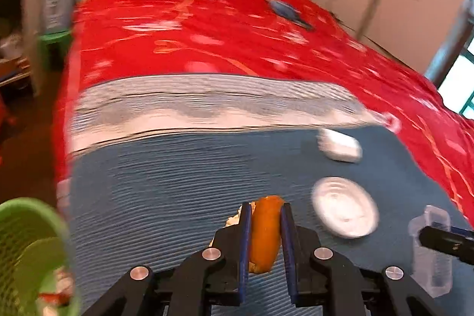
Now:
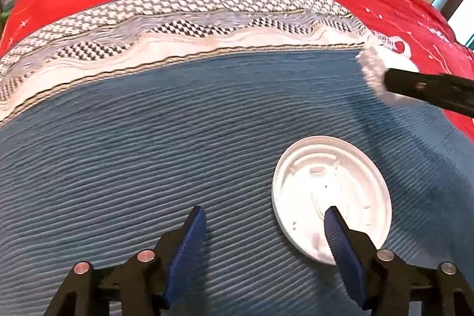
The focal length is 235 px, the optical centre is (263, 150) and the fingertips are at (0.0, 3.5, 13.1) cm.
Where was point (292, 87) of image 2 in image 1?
[315, 151]
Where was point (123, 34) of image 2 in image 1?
[209, 103]
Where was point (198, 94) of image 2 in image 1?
[266, 151]
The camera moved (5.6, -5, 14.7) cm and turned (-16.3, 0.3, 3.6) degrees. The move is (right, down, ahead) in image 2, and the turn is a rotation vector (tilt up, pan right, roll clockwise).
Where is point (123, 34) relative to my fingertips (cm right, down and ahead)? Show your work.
Match in image 1: (209, 103)
Lens distortion: too large to triangulate
Depth by eye ~ 20.7 cm
Right of the camera ~ -15.8 cm
Down from the camera ~ -13.2 cm
Offset = (right, down, depth) - fingertips = (-15.8, -13.2, 20.7) - (0.0, 3.5, 13.1) = (-15.8, -16.7, 7.6) cm
Between the fingers? no
